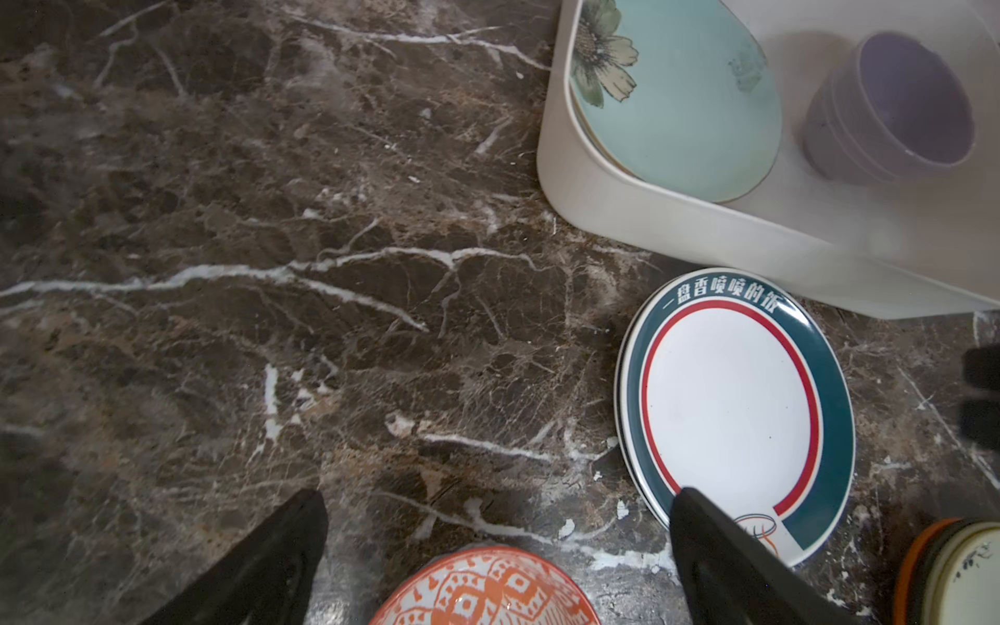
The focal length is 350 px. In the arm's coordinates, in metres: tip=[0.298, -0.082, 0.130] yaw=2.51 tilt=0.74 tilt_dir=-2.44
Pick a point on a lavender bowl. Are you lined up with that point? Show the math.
Lavender bowl: pixel (893, 108)
Spot straight below the gripper: (448, 456)
Offset right in the picture ~ 0.364 m
Offset up in the picture ~ 0.256 m
Picture right, in the arm's axes = (cos(yaw), sin(yaw)) = (cos(2.51), sin(2.51)) = (-0.807, 0.590)
Picture up, in the arm's axes = (-sin(yaw), cos(yaw)) = (-0.590, -0.807)
Move = offset right * picture right + offset up * picture up = 0.364 * (-0.807, 0.590) + 0.256 * (-0.590, -0.807) = (-0.445, 0.008) m
Target = tip + move = (0.298, -0.082) + (-0.445, 0.008) = (-0.147, -0.074) m
Length of the move = sqrt((-0.445)**2 + 0.008**2) = 0.445 m
Lined up (within 0.02 m)? 0.445 >= 0.02, so no
